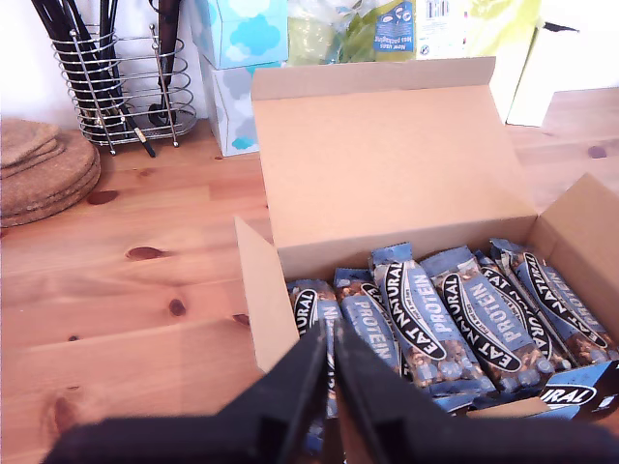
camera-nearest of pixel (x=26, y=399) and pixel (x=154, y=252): Pixel (x=26, y=399)
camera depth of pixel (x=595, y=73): 80.5 centimeters
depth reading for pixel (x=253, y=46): 54.2 centimeters
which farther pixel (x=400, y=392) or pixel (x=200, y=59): Pixel (x=200, y=59)
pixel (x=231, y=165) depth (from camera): 59.4 centimeters
